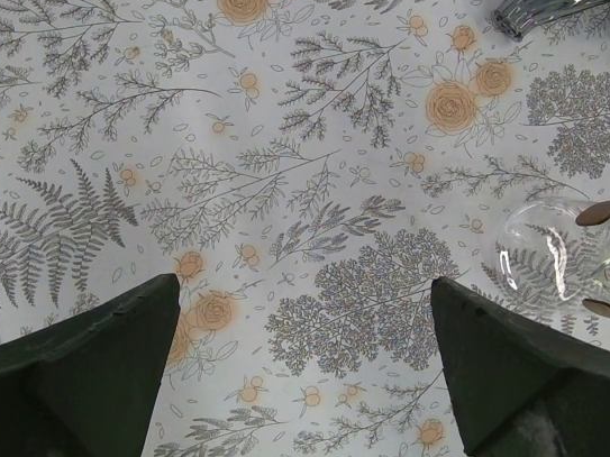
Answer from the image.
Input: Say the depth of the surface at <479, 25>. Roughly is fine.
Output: 34 cm
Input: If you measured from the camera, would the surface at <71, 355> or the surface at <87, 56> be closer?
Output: The surface at <71, 355>
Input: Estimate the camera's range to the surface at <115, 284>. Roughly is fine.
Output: 33 cm
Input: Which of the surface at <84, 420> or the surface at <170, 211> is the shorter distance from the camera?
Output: The surface at <84, 420>
